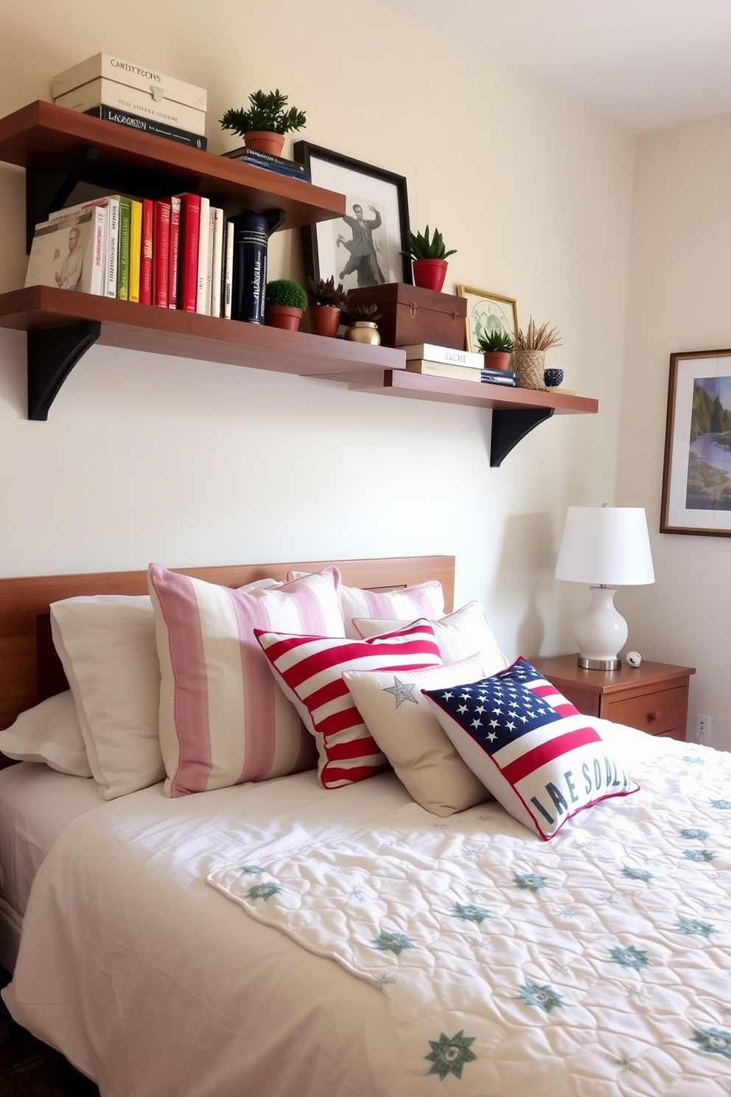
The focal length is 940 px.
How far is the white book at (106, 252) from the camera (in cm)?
174.3
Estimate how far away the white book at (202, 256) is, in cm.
188.7
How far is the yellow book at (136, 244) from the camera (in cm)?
178.5
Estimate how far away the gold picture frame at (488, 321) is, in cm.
295.3
